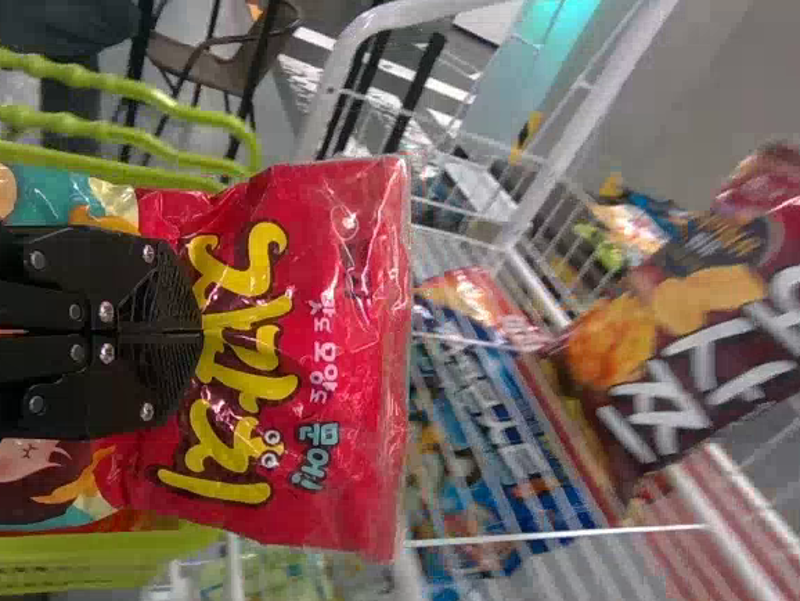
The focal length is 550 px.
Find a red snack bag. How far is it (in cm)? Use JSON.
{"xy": [281, 450], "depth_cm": 16.7}
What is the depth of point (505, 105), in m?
2.442
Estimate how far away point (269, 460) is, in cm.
16.7
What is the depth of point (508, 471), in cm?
41.5
